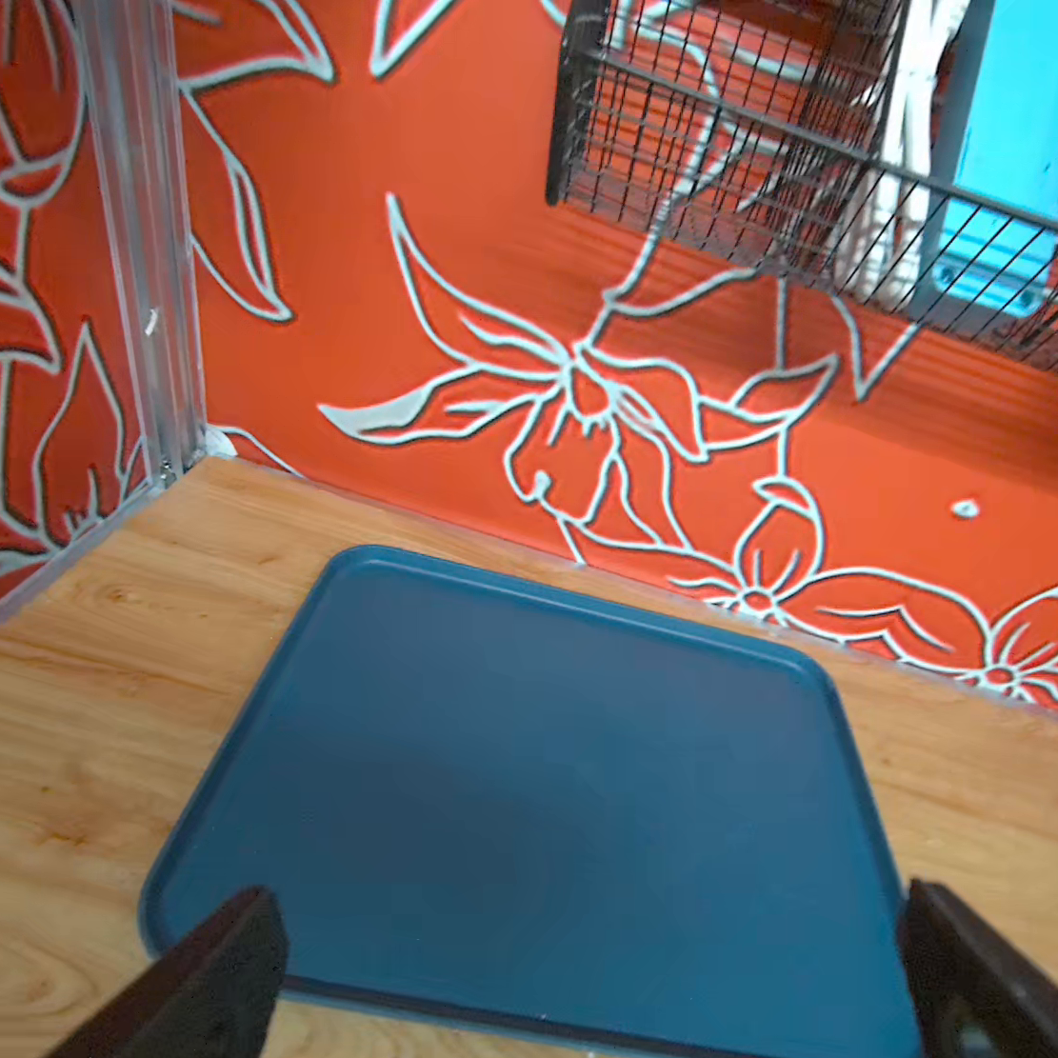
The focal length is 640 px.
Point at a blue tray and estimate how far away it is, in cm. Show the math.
Pixel: (539, 795)
Edge pixels: (525, 1033), (615, 605)
Size in the image = √((615 - 525)² + (1033 - 605)²) = 437 px
Physical size ≈ 26.9 cm
Distance = focal length × physical size / size in the image = 640 × 26.9 / 437 = 39.4 cm
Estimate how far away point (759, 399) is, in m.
0.474
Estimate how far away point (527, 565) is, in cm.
51.8
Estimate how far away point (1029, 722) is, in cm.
53.4
